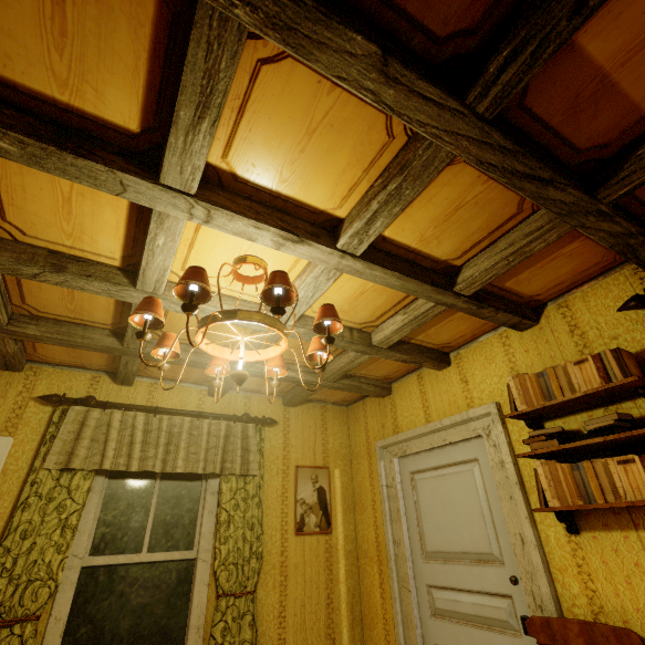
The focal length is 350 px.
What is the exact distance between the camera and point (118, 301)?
2.38 m

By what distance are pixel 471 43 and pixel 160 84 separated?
1070mm

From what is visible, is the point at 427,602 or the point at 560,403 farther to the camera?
the point at 427,602

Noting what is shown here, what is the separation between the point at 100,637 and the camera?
2.68 m

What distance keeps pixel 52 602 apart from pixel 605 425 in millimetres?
3746

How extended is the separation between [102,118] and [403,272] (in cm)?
155

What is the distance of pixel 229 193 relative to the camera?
1612 mm

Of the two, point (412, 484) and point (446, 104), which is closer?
point (446, 104)

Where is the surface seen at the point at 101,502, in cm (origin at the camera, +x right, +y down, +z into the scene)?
(-181, 147, 298)

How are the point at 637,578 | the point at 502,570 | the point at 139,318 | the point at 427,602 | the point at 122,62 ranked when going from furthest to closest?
the point at 427,602
the point at 502,570
the point at 637,578
the point at 139,318
the point at 122,62

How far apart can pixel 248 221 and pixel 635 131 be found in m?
1.68

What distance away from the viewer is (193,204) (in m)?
1.53

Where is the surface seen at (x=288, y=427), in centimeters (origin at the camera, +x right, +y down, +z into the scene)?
(-38, 117, 403)

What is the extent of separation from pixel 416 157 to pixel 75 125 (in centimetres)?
132

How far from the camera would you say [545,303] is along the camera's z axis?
2.57 meters

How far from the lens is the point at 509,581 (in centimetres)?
245

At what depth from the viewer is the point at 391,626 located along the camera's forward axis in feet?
10.5

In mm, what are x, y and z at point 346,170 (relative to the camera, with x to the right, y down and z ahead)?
(109, -676, 1550)

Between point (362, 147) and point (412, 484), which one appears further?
point (412, 484)

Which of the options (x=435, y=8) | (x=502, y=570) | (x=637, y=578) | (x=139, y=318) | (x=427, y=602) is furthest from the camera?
(x=427, y=602)

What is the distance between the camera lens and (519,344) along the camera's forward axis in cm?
268

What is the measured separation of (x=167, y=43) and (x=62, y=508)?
313 cm

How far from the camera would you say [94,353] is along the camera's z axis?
3.04 meters
